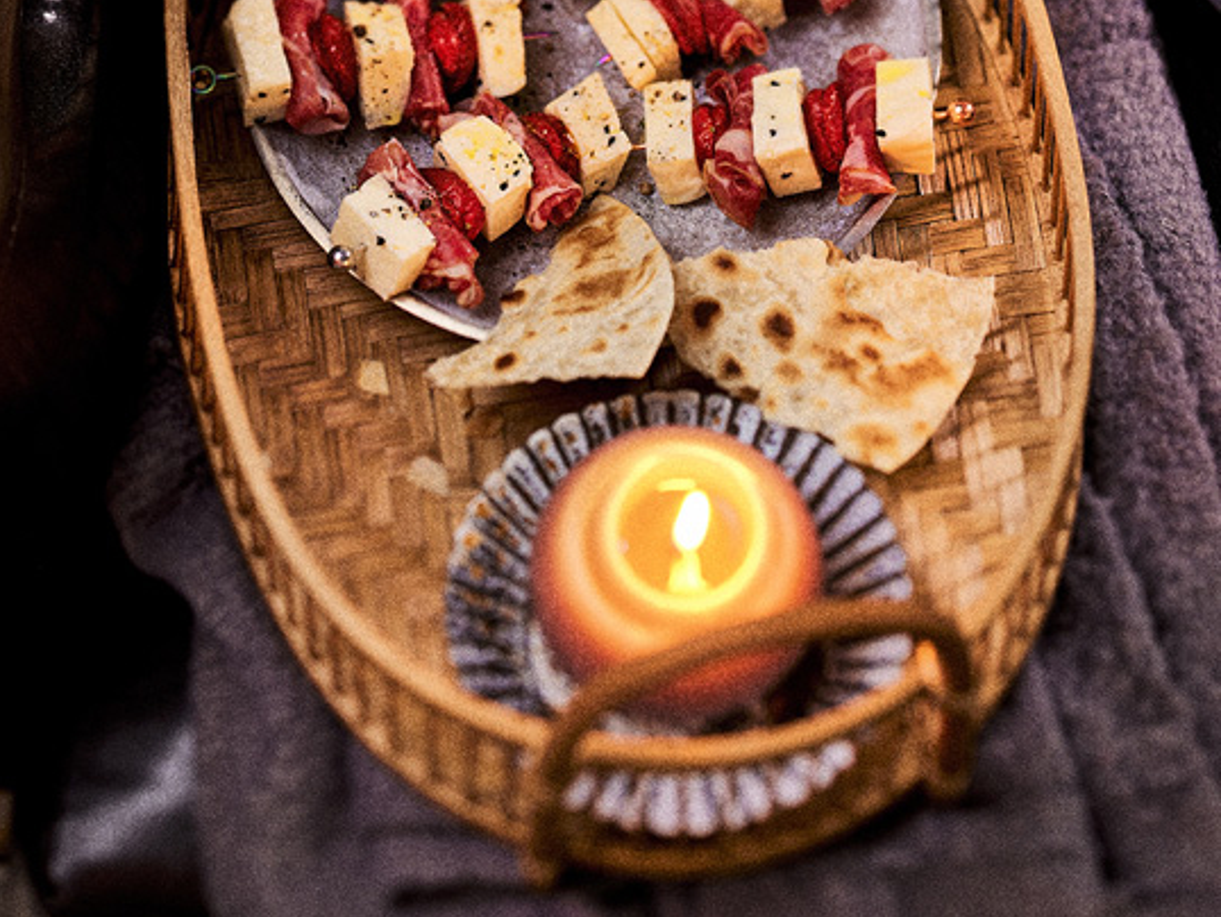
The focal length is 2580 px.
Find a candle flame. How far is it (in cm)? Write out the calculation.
Pixel: (688, 543)
Edges: (684, 591), (695, 489)
Apparent size = sqrt((695 - 684)^2 + (591 - 489)^2) = 103 px
True size: about 2.8 cm
Distance = focal length * true size / apparent size = 2580 * 2.8 / 103 = 70.1 cm
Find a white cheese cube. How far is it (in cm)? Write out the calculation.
Pixel: (380, 60)
Edges: (373, 3), (389, 125)
Apparent size = sqrt((389 - 373)^2 + (125 - 3)^2) = 123 px
True size: about 3.9 cm
Distance = focal length * true size / apparent size = 2580 * 3.9 / 123 = 81.8 cm
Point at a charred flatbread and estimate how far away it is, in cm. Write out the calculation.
Pixel: (834, 341)
Edges: (675, 305), (972, 371)
Apparent size = sqrt((972 - 675)^2 + (371 - 305)^2) = 304 px
True size: about 9.1 cm
Distance = focal length * true size / apparent size = 2580 * 9.1 / 304 = 77.2 cm
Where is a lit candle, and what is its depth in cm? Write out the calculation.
Pixel: (672, 559)
Edges: (534, 586), (815, 534)
Apparent size = sqrt((815 - 534)^2 + (586 - 534)^2) = 286 px
True size: about 8.0 cm
Distance = focal length * true size / apparent size = 2580 * 8.0 / 286 = 72.2 cm
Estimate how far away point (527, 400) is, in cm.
78.4
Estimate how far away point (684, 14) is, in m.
0.835
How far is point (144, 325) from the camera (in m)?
0.830
